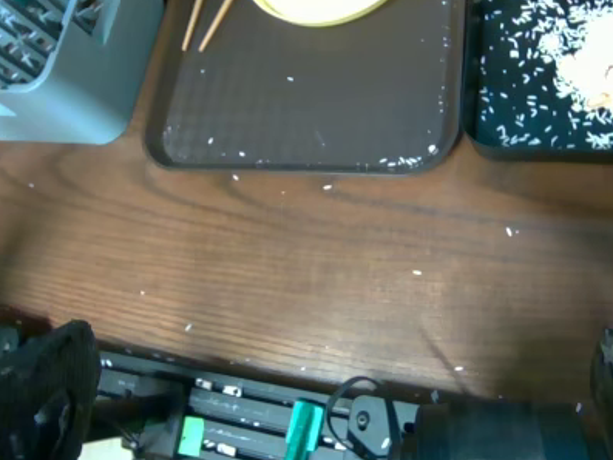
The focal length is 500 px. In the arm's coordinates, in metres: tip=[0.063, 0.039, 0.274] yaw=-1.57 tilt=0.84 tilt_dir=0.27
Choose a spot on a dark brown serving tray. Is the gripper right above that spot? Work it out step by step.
Dark brown serving tray: at (331, 101)
Where the gripper would land: (456, 376)
Gap right in the image: about -0.091 m
Gap up in the image: about 0.230 m
Image right, in the arm's axes = (cos(yaw), sin(yaw)) = (cos(-1.57), sin(-1.57)) = (0.001, -1.000)
Image up, in the arm's axes = (-sin(yaw), cos(yaw)) = (1.000, 0.001)
Move = gap right * image right + gap up * image up = -0.091 * (0.001, -1.000) + 0.230 * (1.000, 0.001) = (0.230, 0.091) m
New position = tip + move = (0.063, 0.039) + (0.230, 0.091) = (0.293, 0.130) m
Length of the move = sqrt(0.230^2 + 0.091^2) = 0.247 m
Lined up (within 0.02 m)? 0.247 >= 0.02, so no
